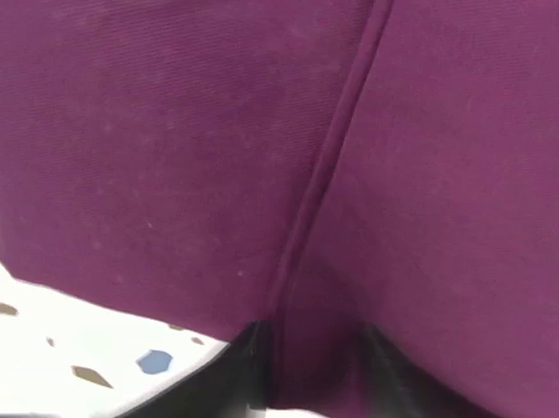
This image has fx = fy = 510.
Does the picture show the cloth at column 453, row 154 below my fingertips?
No.

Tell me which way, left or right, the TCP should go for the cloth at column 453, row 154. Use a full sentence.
To bring the tool in line with the cloth at column 453, row 154, nudge it right.

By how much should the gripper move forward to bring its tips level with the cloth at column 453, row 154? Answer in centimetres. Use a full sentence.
In the pointing direction, the distance still to close between the jaws and the cloth at column 453, row 154 is 3.1 centimetres.

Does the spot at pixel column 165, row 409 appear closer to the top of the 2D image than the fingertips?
No.

